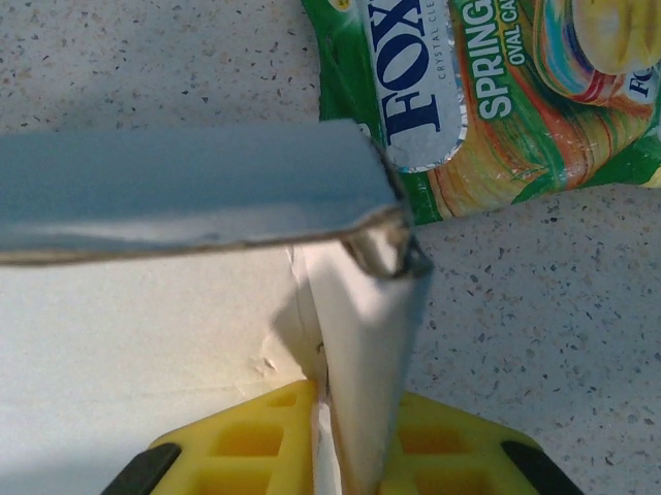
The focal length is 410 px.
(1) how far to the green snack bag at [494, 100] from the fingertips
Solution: I'd put it at 11.2 centimeters.
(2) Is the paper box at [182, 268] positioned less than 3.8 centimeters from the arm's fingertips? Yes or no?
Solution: no
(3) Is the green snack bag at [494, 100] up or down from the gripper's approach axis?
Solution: Shift up.
